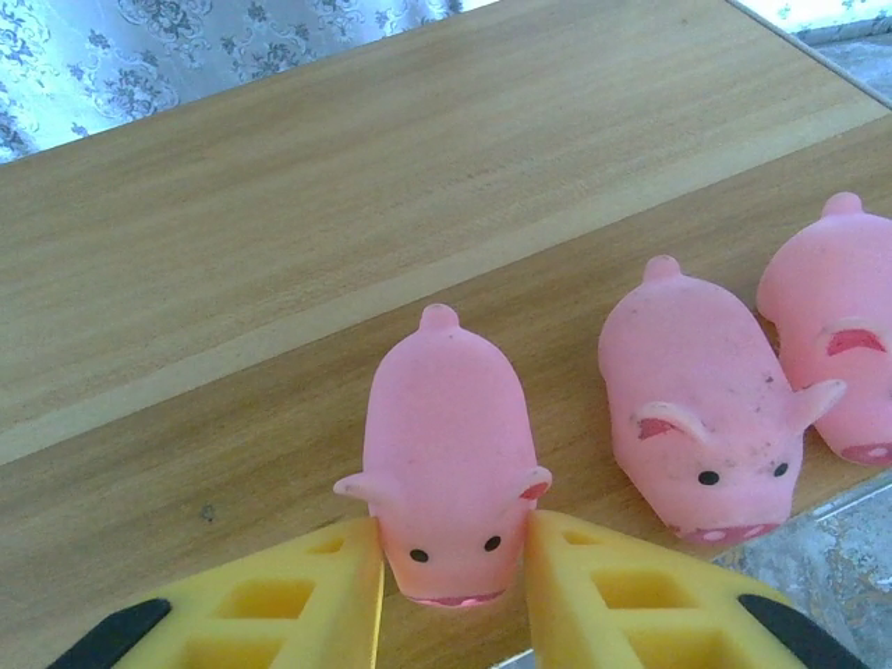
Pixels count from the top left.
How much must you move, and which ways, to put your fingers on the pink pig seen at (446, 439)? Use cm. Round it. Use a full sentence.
The gripper-frame move from the fingertips to the pink pig seen at (446, 439) is 0 cm left, 2 cm up and 0 cm forward.
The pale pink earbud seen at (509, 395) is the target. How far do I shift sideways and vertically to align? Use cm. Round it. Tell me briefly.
I can't see the pale pink earbud here.
